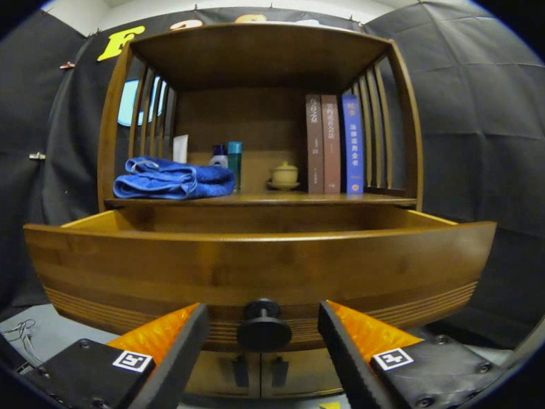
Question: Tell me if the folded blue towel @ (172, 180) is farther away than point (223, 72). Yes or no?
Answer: No

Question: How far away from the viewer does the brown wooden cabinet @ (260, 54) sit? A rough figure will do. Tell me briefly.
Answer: Depth: 42 centimetres.

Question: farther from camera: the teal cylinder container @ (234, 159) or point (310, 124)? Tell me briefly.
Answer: The more distant is the teal cylinder container @ (234, 159).

